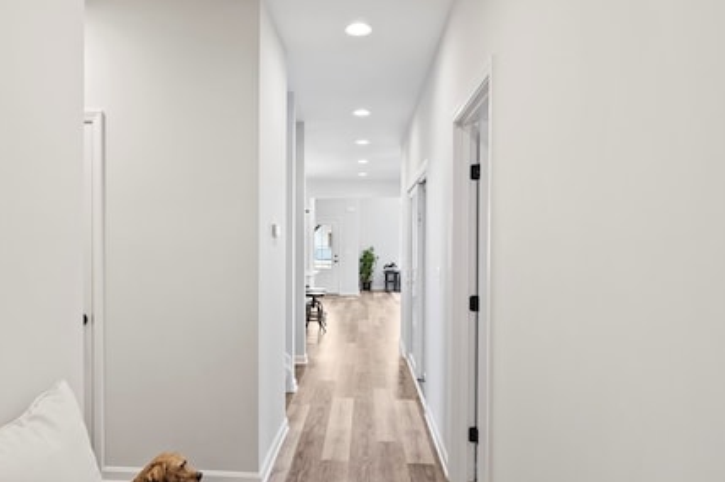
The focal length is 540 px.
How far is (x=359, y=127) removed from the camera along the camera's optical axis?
662 cm

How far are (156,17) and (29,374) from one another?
2.21 metres

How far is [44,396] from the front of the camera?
1460 mm

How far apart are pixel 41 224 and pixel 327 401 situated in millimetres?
3533

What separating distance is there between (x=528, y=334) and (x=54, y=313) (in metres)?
1.47

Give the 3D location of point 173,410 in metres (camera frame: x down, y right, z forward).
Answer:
(0.95, -1.07, 2.98)

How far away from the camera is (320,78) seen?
460 cm

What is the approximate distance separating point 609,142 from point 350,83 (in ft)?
12.6

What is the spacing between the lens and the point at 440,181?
11.9 ft

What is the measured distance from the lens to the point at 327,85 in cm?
480

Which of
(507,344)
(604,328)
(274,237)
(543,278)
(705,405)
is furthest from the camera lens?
(274,237)

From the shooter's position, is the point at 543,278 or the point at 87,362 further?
the point at 87,362

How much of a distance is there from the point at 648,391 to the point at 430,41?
10.6 ft

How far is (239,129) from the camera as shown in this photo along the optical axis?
2.94 m

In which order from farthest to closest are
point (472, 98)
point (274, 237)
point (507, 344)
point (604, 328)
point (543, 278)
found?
point (274, 237)
point (472, 98)
point (507, 344)
point (543, 278)
point (604, 328)

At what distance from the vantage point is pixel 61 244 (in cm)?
165

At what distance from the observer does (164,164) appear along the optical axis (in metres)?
2.95

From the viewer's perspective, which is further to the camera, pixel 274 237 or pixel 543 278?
pixel 274 237

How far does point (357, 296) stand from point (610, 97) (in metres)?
12.0

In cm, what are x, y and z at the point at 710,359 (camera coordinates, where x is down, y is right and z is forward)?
(18, 51, 84)

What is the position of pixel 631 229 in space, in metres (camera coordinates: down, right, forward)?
(-0.02, 0.51, 1.07)

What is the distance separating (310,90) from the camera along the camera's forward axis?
4957 millimetres

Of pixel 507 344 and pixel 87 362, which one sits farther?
pixel 87 362
